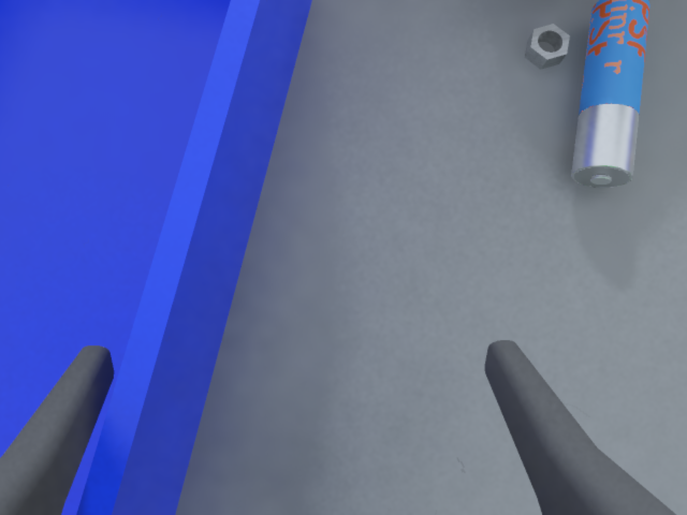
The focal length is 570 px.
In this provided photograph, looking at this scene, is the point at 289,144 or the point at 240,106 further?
the point at 289,144

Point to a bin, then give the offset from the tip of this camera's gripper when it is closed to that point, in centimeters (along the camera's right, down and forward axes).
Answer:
[47, 229], offset (-9.3, -3.5, 5.3)

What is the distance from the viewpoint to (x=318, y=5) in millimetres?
218

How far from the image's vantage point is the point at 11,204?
0.194m

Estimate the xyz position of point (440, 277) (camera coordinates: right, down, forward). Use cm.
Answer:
(3.3, 0.7, 19.6)

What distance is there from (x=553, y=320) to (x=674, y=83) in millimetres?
100

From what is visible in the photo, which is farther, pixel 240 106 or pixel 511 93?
pixel 511 93

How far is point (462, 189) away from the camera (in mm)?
203

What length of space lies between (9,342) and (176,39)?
0.409 feet

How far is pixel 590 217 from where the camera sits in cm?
20.2

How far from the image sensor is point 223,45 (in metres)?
0.139

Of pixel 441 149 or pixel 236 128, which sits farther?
pixel 441 149

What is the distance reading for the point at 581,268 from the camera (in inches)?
7.80

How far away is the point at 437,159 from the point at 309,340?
0.259 feet

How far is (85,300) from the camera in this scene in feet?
0.614

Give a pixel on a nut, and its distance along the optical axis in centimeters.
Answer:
(551, 38), 21.4 centimeters

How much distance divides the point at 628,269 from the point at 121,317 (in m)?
0.172

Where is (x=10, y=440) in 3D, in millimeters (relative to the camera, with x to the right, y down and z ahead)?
(-108, 60, 177)

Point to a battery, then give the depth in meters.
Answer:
(611, 93), 0.193 meters

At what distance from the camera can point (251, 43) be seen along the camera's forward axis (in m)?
0.144
